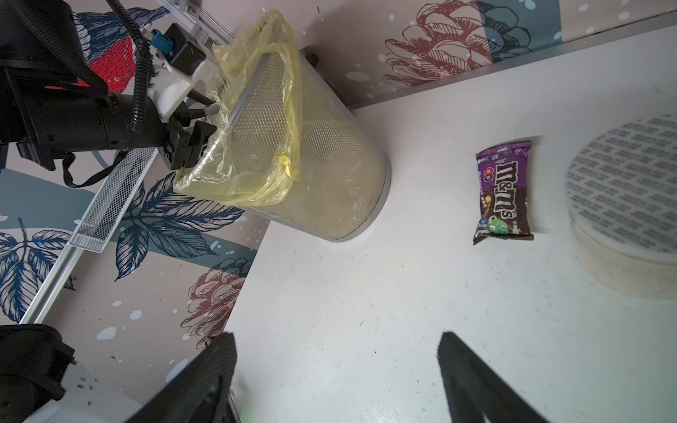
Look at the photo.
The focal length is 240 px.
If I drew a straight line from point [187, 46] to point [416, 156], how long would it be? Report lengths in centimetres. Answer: 35.1 cm
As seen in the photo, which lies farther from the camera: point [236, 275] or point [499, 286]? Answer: Point [236, 275]
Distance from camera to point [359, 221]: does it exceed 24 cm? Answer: Yes
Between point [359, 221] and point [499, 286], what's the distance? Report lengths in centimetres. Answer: 22.0 cm
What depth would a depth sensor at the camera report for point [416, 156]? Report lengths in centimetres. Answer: 42.1 cm
